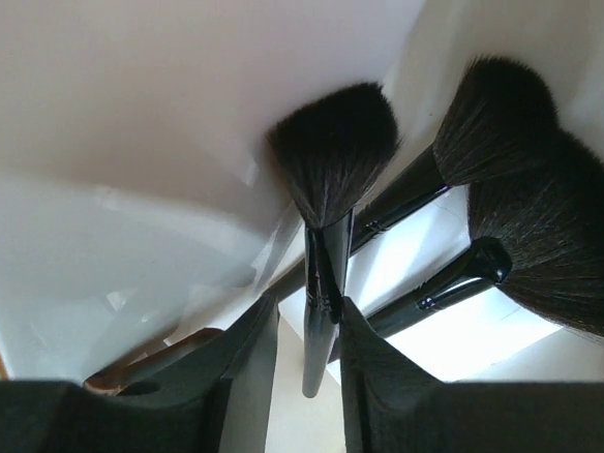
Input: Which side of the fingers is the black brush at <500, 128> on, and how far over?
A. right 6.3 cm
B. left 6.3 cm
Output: A
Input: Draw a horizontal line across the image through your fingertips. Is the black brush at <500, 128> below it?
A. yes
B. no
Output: B
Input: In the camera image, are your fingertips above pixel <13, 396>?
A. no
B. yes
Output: B
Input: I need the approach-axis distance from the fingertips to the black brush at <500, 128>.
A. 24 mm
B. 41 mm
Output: B
